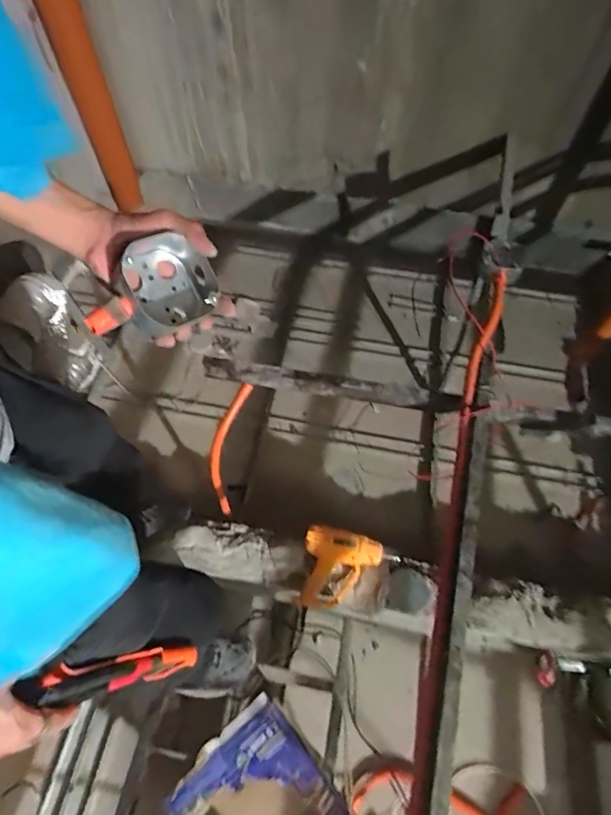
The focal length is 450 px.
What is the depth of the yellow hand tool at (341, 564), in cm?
116.3
